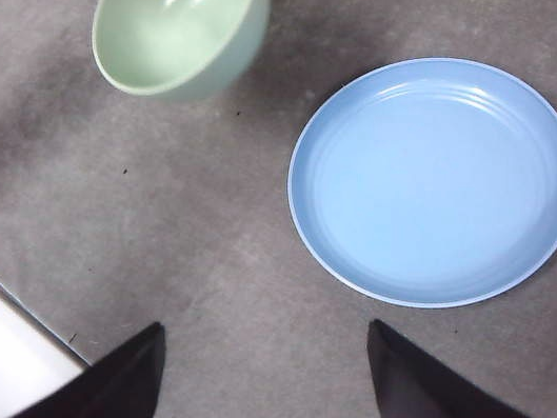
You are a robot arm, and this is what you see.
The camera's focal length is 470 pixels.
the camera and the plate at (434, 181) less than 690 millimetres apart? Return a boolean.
true
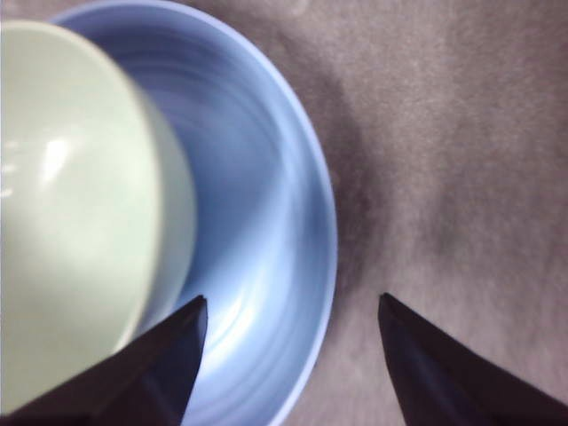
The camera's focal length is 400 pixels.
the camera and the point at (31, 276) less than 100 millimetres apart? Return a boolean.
false
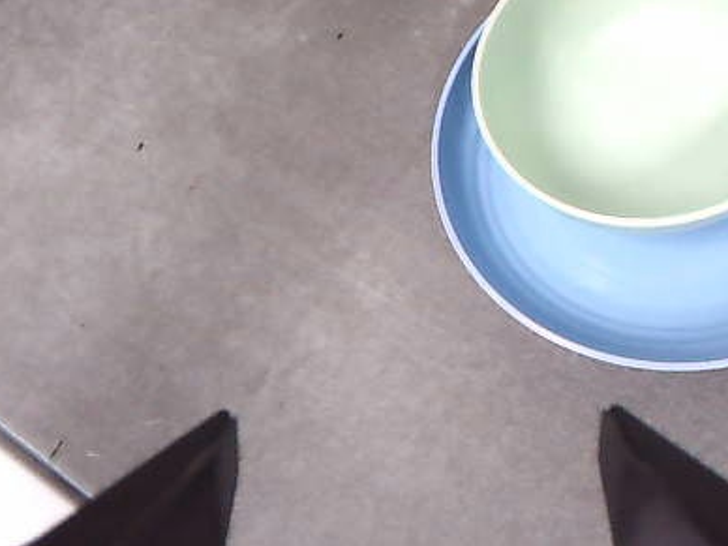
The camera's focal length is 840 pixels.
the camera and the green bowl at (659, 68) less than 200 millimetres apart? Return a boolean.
false
